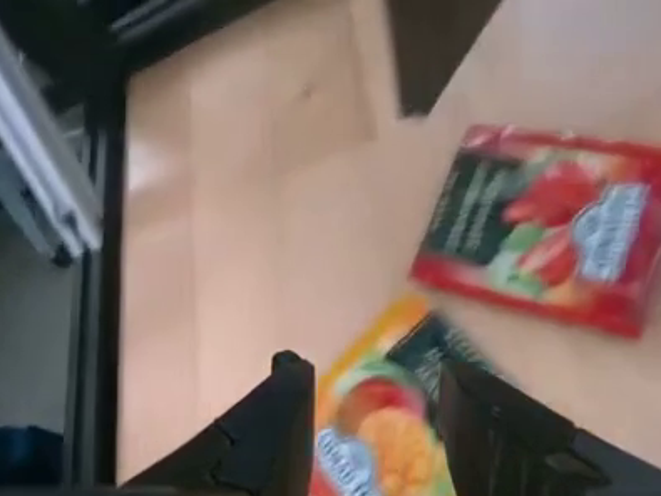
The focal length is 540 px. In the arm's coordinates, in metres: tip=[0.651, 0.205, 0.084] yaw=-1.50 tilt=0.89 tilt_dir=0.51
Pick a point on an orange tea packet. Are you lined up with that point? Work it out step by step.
Orange tea packet: pixel (380, 439)
Going straight down, the gripper lands at: (475, 446)
Offset right in the picture ≈ -0.031 m
Offset up in the picture ≈ 0.003 m
Picture right, in the arm's axes = (cos(yaw), sin(yaw)) = (cos(-1.50), sin(-1.50)) = (0.071, -0.997)
Picture up, in the arm's axes = (-sin(yaw), cos(yaw)) = (0.997, 0.071)
Move = offset right · picture right + offset up · picture up = -0.031 · (0.071, -0.997) + 0.003 · (0.997, 0.071) = (0.001, 0.031) m
Target = tip + move = (0.651, 0.205) + (0.001, 0.031) = (0.652, 0.236) m
Length of the move = √(0.001² + 0.031²) = 0.031 m
Lined up (within 0.02 m)? 0.031 ≥ 0.02, so no
